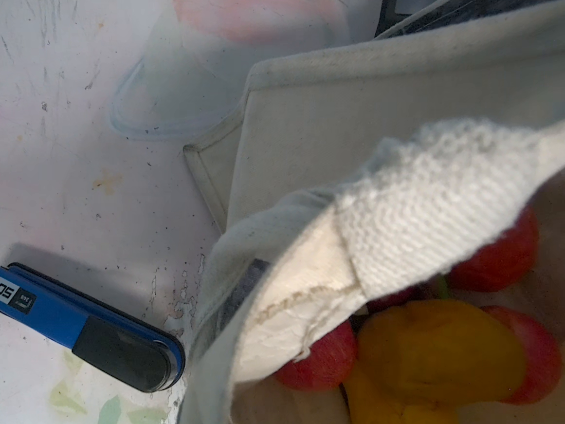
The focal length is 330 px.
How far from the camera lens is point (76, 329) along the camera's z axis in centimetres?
18.5

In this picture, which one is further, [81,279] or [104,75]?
[104,75]

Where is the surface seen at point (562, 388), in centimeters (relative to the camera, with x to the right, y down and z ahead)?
(15.3, 9.4, 21.1)

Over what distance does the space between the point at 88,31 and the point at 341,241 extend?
0.338 meters

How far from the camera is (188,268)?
26.6cm

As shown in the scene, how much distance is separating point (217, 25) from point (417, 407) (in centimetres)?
34.1

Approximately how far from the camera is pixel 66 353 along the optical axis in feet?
0.718

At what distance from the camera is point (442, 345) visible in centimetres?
18.5

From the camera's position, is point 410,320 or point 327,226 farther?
point 410,320

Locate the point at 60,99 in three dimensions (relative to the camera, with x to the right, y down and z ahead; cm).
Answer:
(-20.0, -9.5, 27.1)

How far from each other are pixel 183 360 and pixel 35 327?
109mm

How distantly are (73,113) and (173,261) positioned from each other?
0.509ft

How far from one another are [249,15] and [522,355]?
1.115ft

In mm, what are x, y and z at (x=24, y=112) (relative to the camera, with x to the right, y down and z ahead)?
(-227, -83, 257)

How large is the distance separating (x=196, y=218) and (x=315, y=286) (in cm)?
21.3

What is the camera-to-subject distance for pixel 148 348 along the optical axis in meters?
0.189

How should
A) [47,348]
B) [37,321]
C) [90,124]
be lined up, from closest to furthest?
1. [37,321]
2. [47,348]
3. [90,124]

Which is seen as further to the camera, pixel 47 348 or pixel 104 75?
pixel 104 75

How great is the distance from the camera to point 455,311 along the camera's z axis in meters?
0.195

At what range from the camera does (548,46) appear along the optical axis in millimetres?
93

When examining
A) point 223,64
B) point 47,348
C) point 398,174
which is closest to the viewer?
point 398,174

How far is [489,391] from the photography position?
0.186 metres

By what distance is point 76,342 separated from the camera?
0.600 ft
